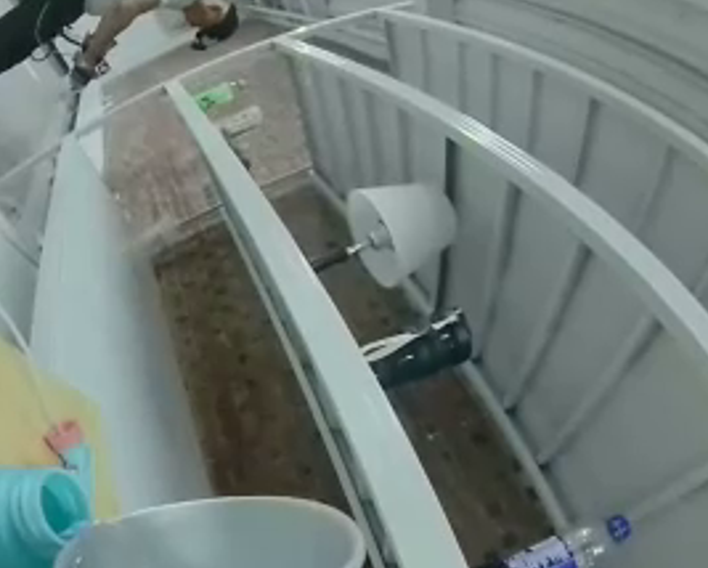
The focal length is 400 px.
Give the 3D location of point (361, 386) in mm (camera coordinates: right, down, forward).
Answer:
(11, 103, 413)

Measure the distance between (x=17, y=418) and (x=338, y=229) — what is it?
1.49 metres

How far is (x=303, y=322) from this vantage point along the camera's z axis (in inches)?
19.01

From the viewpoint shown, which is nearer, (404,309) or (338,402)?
(338,402)

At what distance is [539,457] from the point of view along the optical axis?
2.953 feet

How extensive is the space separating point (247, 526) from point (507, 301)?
2.887ft

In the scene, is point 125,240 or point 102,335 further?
point 125,240

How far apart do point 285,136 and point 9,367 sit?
231.1 cm

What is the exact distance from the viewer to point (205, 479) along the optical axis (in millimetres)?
939

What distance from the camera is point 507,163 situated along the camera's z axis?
0.69 m

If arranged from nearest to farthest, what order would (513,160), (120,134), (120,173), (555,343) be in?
(513,160), (555,343), (120,173), (120,134)

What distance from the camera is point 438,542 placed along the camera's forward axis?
0.30m

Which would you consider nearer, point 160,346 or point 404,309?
point 160,346

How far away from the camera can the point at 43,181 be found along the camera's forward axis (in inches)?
87.88

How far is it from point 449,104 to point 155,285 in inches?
49.10

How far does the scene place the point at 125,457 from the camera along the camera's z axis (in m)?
0.59

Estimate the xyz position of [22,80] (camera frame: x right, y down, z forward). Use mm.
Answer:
(-2571, -1981, 2709)

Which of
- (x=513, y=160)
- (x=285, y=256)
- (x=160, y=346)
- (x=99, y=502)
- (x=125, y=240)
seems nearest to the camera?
(x=99, y=502)

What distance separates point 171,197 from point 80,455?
206.3 centimetres

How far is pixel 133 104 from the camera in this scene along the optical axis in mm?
1327

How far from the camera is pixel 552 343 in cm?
78.7

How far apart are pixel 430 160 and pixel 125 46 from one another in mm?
5572

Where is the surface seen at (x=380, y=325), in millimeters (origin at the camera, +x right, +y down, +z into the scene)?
(87, 129, 1334)
